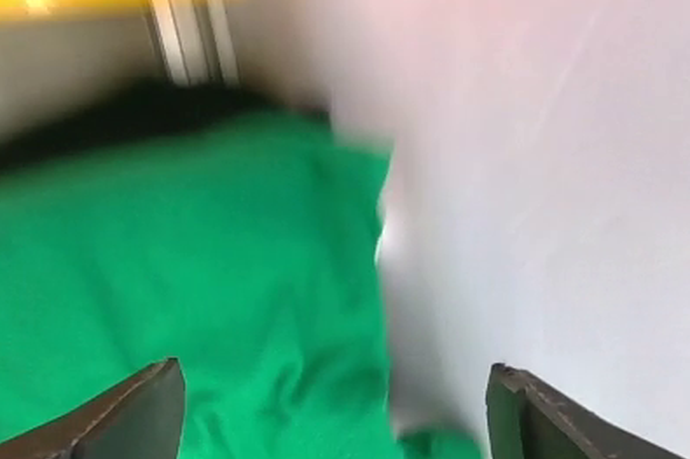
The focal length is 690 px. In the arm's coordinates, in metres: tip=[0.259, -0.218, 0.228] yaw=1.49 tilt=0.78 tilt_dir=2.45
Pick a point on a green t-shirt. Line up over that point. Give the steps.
Green t-shirt: at (138, 283)
Going straight down, the gripper lands at: (185, 277)
Error right in the picture ~ -0.017 m
Error up in the picture ~ -0.001 m
Picture right, in the arm's axes = (cos(yaw), sin(yaw)) = (cos(1.49), sin(1.49)) = (0.081, 0.997)
Picture up, in the arm's axes = (-sin(yaw), cos(yaw)) = (-0.997, 0.081)
Move = error right * picture right + error up * picture up = -0.017 * (0.081, 0.997) + (-0.001) * (-0.997, 0.081) = (0.000, -0.017) m
New position = tip + move = (0.259, -0.218) + (0.000, -0.017) = (0.259, -0.235) m
Length of the move = sqrt(0.000**2 + (-0.017)**2) = 0.017 m
Lined up already (within 0.02 m)? 0.017 < 0.02, so yes
